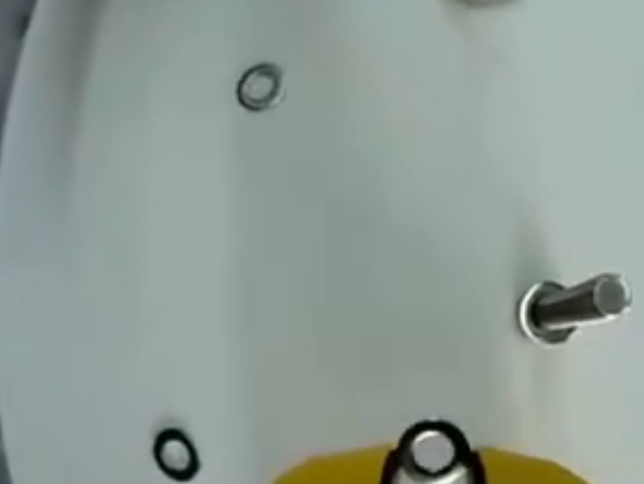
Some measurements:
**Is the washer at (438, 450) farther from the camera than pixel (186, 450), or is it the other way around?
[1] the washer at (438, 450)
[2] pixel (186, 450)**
2

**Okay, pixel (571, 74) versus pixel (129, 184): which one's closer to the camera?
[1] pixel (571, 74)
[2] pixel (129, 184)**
1

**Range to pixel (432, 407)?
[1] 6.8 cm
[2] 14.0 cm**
2

